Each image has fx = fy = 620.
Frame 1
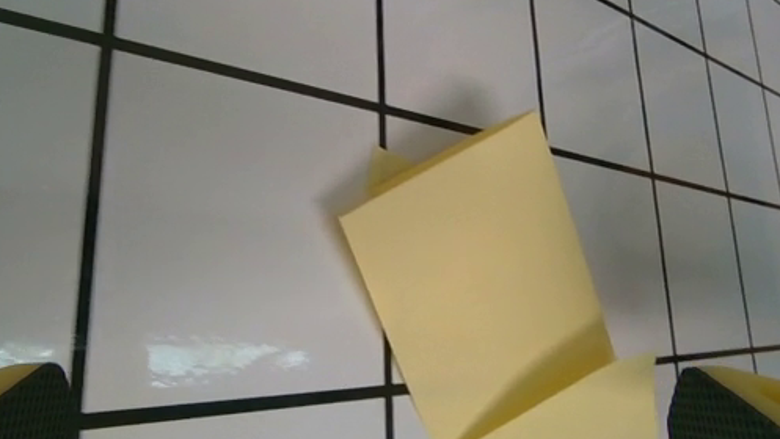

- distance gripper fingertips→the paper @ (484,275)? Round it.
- approx. 14 cm
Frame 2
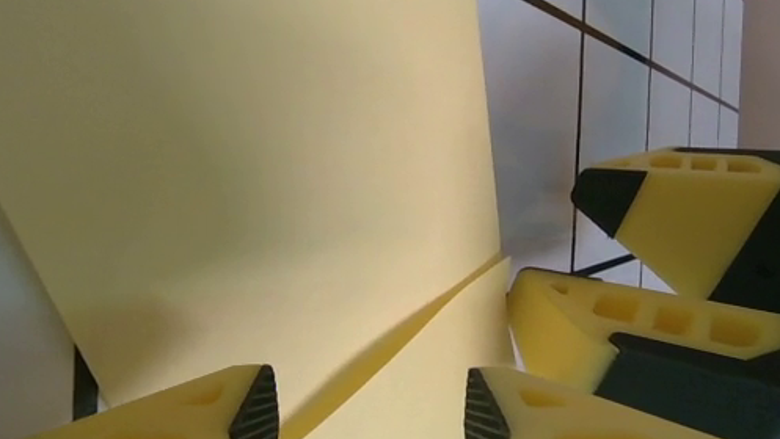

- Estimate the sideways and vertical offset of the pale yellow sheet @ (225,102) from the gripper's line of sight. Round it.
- left: 2 cm, up: 4 cm
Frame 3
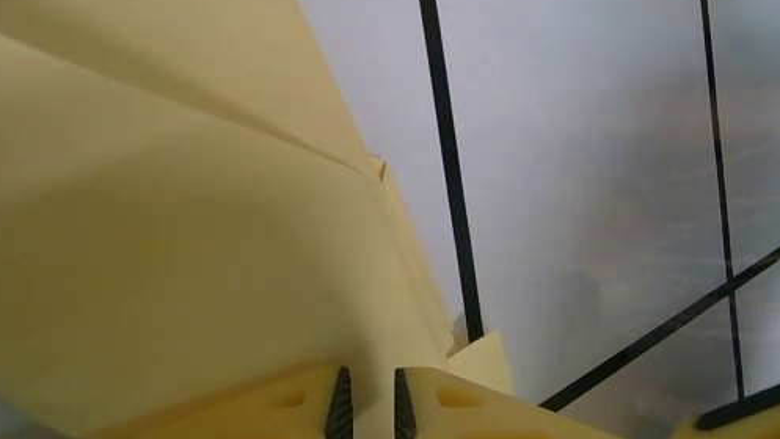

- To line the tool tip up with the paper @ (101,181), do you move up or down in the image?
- up
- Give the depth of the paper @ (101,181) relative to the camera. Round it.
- approx. 7 cm
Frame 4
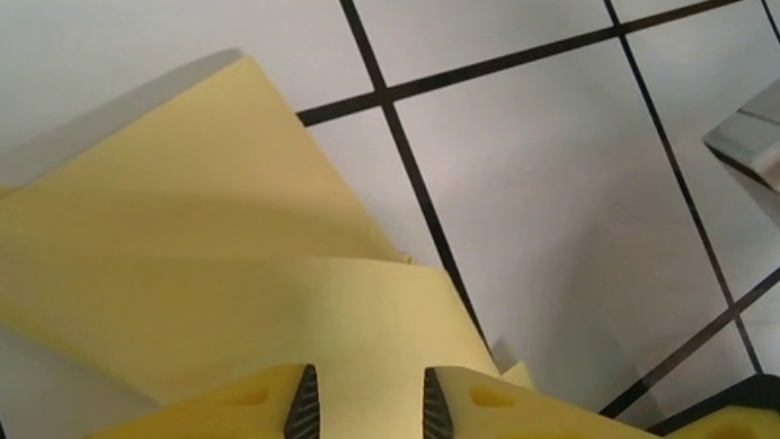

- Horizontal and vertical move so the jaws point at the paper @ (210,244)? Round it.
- left: 3 cm, up: 0 cm
